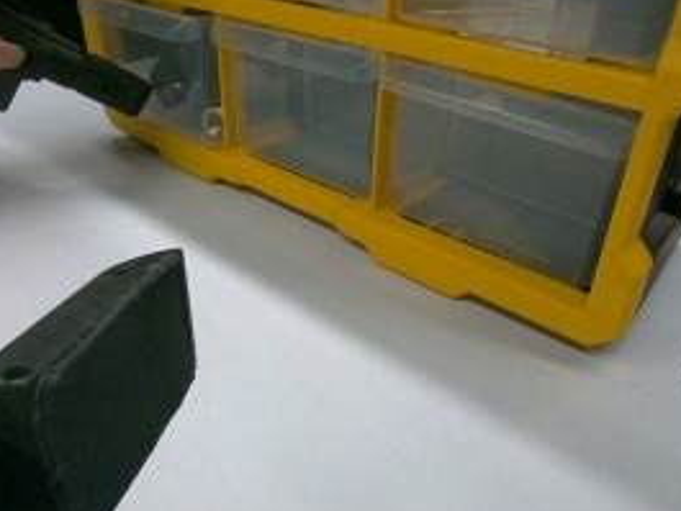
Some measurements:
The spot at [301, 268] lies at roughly 0.29 m from the camera.
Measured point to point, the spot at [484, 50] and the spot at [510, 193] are 0.06 m apart.
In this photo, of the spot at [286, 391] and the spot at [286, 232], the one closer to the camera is the spot at [286, 391].
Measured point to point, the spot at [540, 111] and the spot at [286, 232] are 0.16 m apart.
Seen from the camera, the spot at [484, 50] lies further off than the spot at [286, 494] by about 0.04 m.
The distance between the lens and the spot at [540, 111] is 0.21 m.
